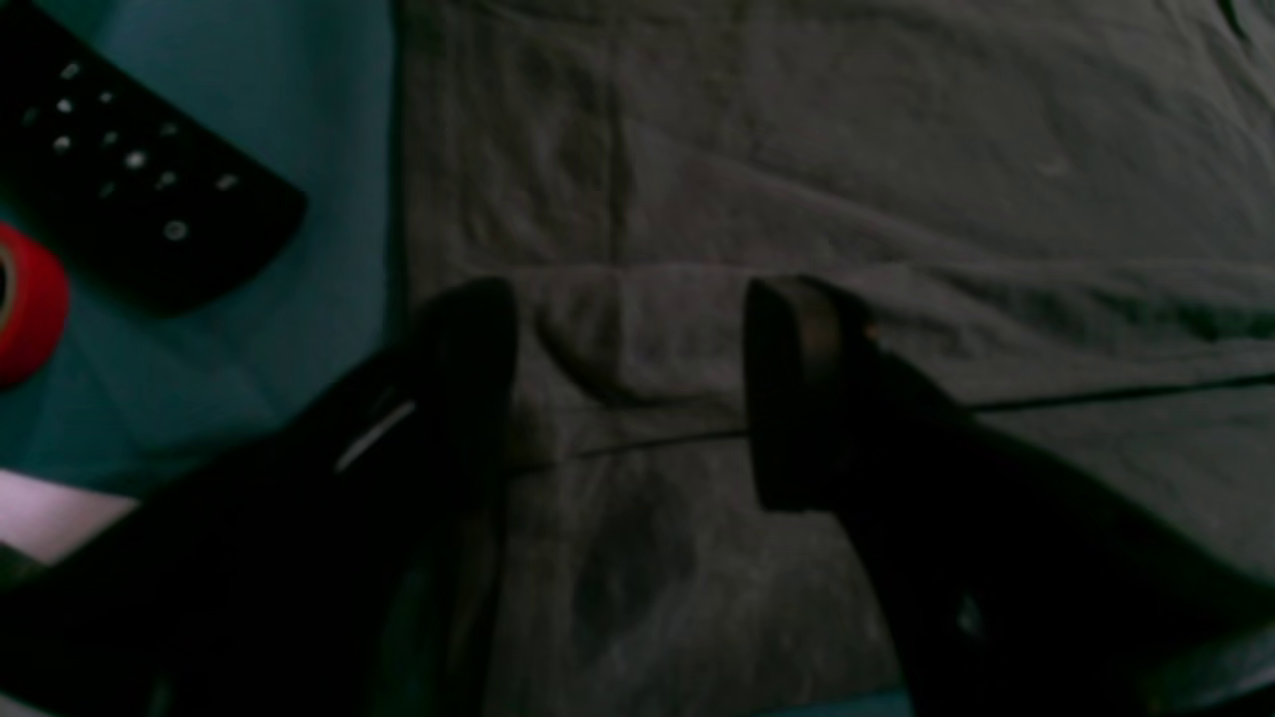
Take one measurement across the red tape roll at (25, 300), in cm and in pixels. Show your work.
Real size ~ 3.7 cm
Edge pixels: (34, 240), (34, 371)
Apparent size = 371 - 240 = 131 px
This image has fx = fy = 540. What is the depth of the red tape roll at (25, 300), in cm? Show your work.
Depth = focal length * real size / apparent size = 540 * 3.7 / 131 = 15.3 cm
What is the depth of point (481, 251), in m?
0.17
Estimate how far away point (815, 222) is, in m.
0.18
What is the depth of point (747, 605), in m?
0.15
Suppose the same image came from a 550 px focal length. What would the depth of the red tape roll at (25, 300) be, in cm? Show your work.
Depth = focal length * real size / apparent size = 550 * 3.7 / 131 = 15.5 cm
